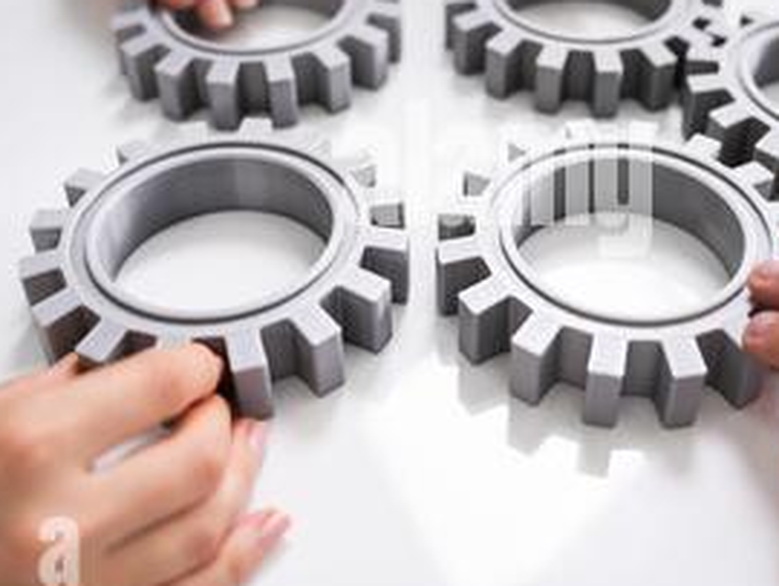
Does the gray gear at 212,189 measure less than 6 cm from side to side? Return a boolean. False
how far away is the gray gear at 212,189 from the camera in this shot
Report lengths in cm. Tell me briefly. 68.0 cm from the camera.
